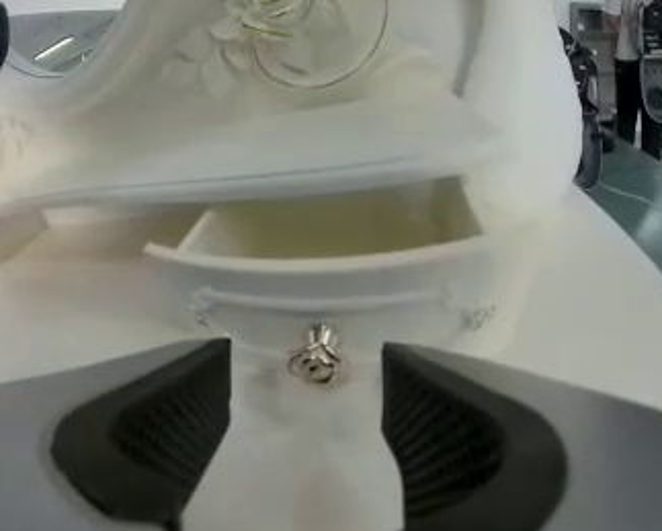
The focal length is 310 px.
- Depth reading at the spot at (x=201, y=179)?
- 15.6 cm.
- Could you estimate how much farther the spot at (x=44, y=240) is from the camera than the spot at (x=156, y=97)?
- 9.8 cm.
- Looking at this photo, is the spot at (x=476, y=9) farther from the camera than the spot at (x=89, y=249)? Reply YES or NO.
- NO.
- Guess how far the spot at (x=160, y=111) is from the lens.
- 25.7 cm.
